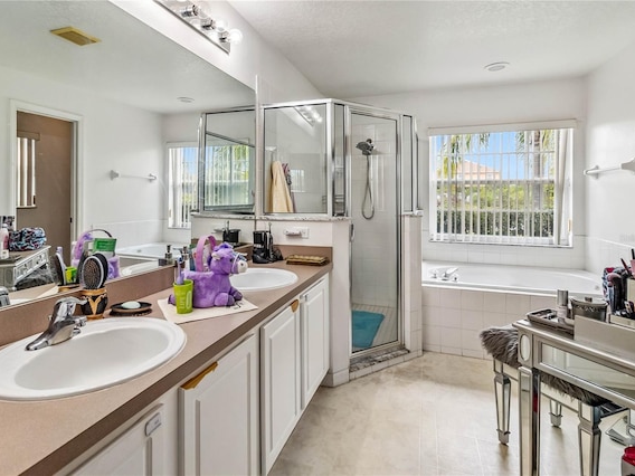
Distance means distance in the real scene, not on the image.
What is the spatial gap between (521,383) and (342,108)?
209cm

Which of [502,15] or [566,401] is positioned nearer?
[566,401]

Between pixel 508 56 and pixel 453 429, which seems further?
pixel 508 56

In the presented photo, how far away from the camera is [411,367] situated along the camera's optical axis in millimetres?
2947

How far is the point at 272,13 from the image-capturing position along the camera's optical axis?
2.44 meters

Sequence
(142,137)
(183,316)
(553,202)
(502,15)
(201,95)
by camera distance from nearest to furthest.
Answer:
(183,316), (142,137), (201,95), (502,15), (553,202)

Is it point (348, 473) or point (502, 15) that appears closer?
point (348, 473)

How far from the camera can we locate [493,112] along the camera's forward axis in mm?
4014

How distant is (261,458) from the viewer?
4.75 ft

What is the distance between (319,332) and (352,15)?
2.10m

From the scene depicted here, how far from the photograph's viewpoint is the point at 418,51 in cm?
311

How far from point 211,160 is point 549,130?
3.52 metres

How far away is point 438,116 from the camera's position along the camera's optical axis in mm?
4165

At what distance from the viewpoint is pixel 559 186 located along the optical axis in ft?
12.8

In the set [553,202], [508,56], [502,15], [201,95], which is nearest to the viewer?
[201,95]

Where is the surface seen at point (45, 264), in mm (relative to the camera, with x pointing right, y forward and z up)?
(-913, 1194, -88)

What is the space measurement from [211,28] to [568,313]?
2.17 meters

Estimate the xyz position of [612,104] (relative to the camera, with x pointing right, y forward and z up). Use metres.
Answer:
(2.54, 3.30, 1.15)

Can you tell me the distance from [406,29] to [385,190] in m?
1.22

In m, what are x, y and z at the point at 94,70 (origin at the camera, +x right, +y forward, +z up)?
(-0.85, 1.36, 0.63)

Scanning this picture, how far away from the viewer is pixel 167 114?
1.76 m

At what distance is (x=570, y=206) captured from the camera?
387 cm

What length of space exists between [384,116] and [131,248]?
229cm
